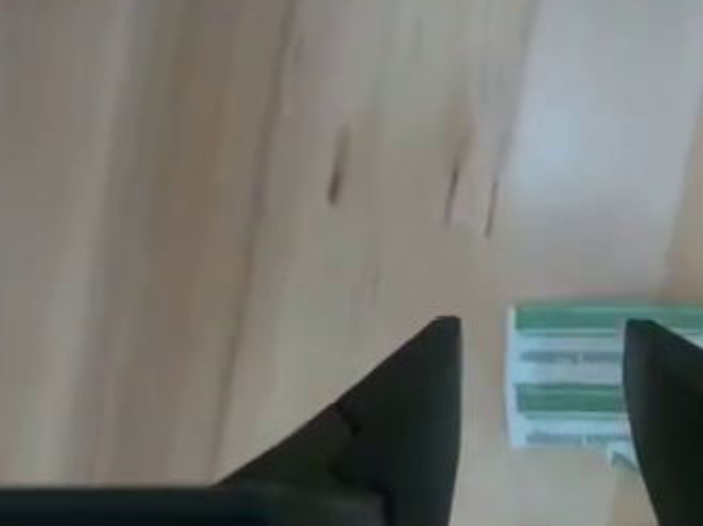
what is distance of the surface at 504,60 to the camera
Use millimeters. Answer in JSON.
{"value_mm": 160}
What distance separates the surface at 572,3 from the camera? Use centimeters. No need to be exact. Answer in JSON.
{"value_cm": 16}
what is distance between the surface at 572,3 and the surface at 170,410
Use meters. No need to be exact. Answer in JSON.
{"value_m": 0.14}
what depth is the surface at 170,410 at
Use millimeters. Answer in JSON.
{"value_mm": 186}
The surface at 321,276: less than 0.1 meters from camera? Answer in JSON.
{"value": false}
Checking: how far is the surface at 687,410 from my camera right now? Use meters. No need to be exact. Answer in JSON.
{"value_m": 0.07}
